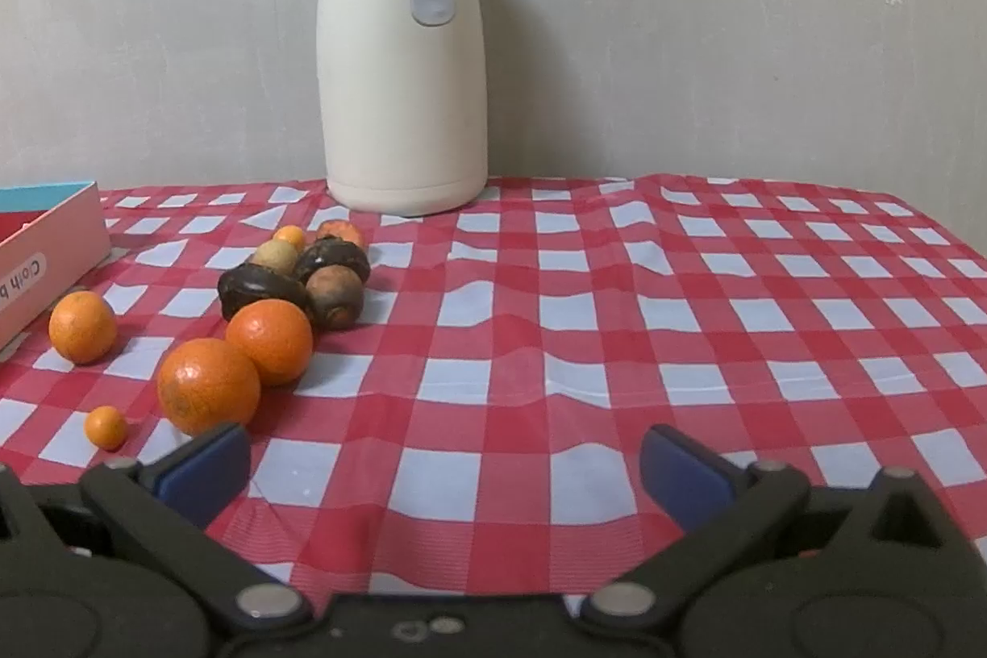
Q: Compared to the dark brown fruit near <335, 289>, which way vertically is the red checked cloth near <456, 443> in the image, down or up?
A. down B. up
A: A. down
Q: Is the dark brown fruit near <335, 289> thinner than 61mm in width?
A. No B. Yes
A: B. Yes
